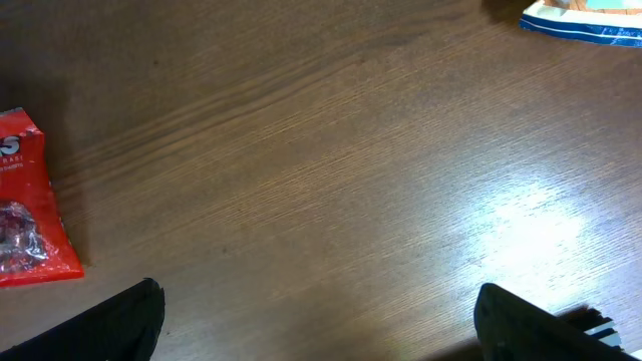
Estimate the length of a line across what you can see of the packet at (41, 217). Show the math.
Actual size ≈ 14.7 cm
Opposite edges: (41, 132), (41, 281)
Size in pixels = 281 - 132 = 149 px
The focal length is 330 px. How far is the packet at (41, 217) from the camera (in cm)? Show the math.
Distance from the camera = focal length · actual size / size in pixels = 330 · 14.7 / 149 = 32.6 cm
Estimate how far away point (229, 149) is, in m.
0.31
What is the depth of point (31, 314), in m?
0.33
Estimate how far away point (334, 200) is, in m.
0.32
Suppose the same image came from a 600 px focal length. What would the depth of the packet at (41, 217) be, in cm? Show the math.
Distance from the camera = focal length · actual size / size in pixels = 600 · 14.7 / 149 = 59.2 cm
